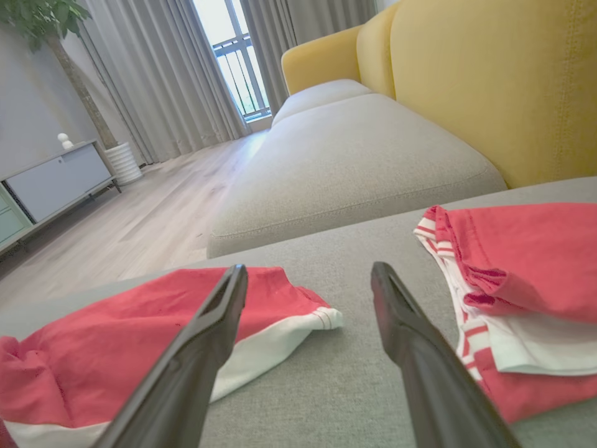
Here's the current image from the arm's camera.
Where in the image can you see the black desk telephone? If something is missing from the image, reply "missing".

missing

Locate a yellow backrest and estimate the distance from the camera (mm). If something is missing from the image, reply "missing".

(528,81), 440 mm

